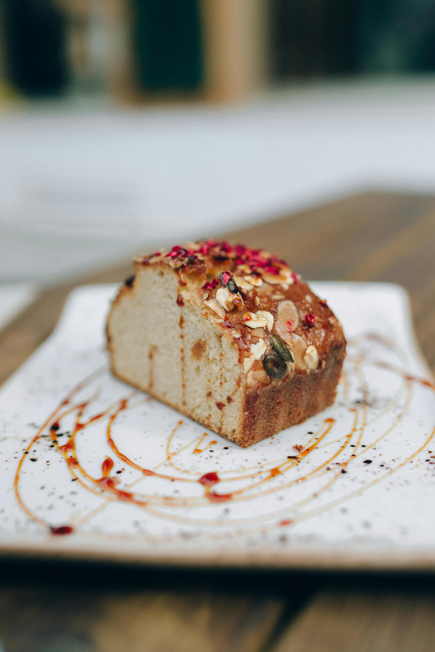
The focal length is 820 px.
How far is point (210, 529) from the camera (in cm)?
26.3
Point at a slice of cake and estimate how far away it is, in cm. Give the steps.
Pixel: (226, 339)
Opposite edges: (117, 296), (338, 381)
Span in pixels = √((338 − 117)² + (381 − 296)²) = 237 px
Actual span ≈ 9.5 cm
Depth = focal length × actual span ÷ span in pixels = 820 × 9.5 ÷ 237 = 32.9 cm
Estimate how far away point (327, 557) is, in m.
0.249
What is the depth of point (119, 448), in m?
0.309
